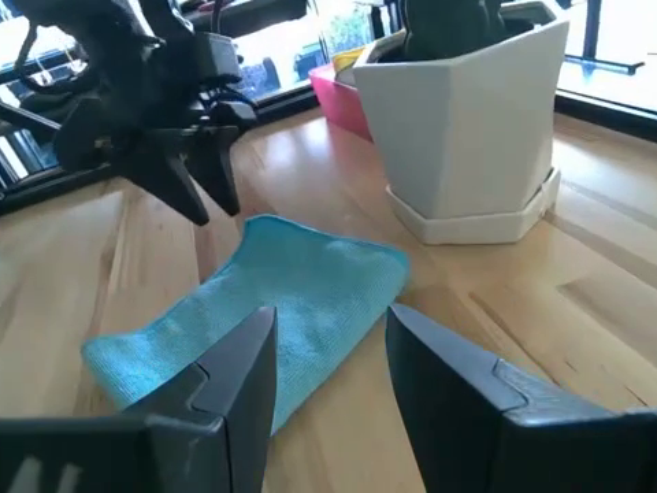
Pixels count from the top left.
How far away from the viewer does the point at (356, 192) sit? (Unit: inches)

17.4 in

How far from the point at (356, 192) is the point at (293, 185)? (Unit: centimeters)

8.0 cm

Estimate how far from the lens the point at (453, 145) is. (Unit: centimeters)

28.4 cm

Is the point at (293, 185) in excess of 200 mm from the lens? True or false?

True

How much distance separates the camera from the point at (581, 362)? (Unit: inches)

9.3 in

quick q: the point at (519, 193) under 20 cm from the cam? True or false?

False

